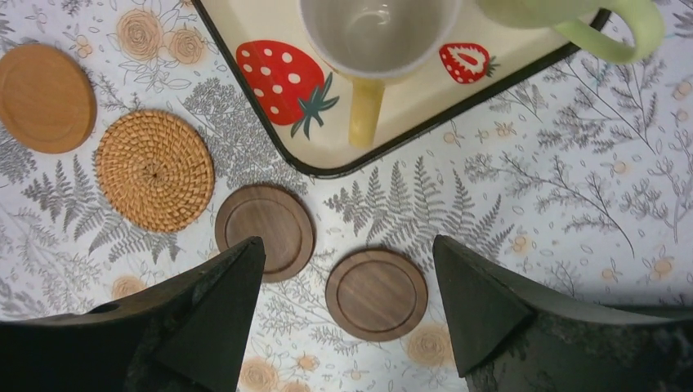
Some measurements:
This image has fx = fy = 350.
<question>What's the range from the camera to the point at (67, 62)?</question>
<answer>approx. 29.1 centimeters</answer>
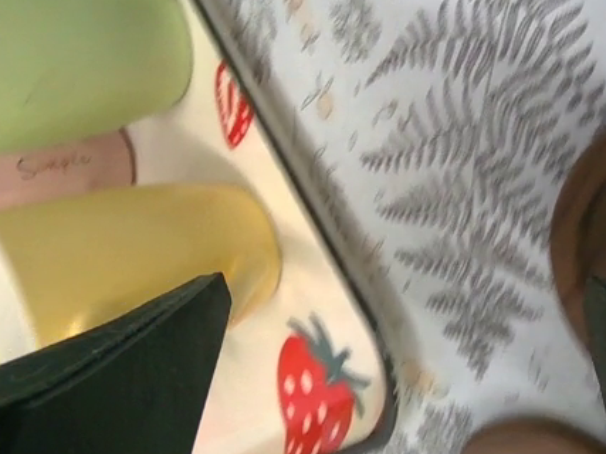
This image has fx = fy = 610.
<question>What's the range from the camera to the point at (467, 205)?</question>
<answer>approx. 19.2 centimeters</answer>
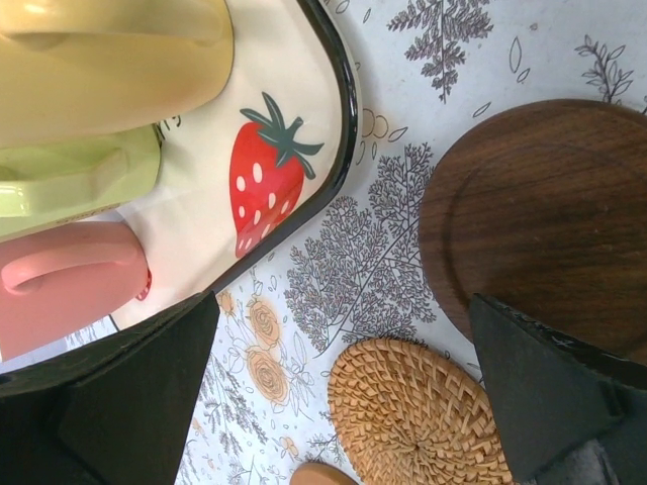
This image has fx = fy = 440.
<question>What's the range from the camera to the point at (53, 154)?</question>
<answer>approx. 21.0 centimeters</answer>
